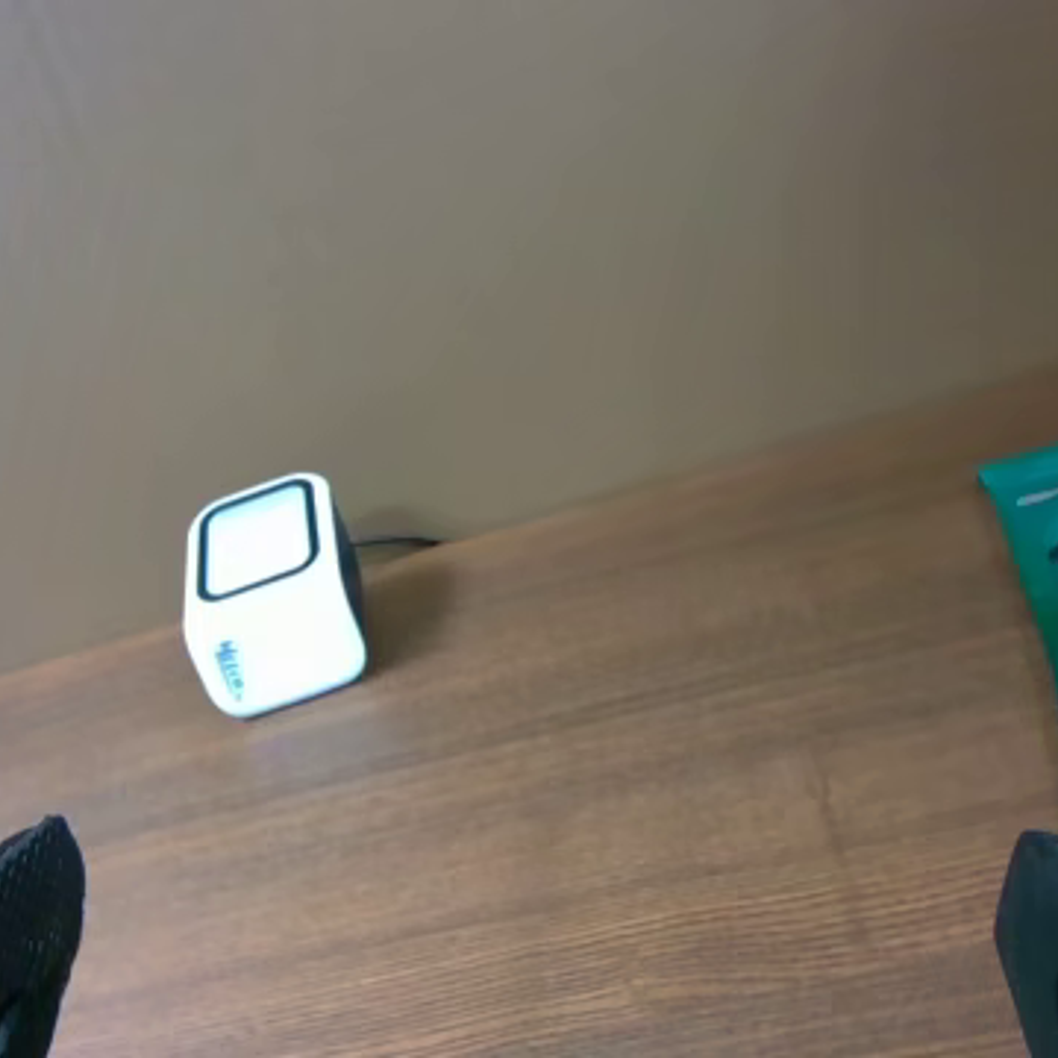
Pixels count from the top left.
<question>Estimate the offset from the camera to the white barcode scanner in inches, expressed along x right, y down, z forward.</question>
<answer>(-5.8, 0.9, 20.6)</answer>
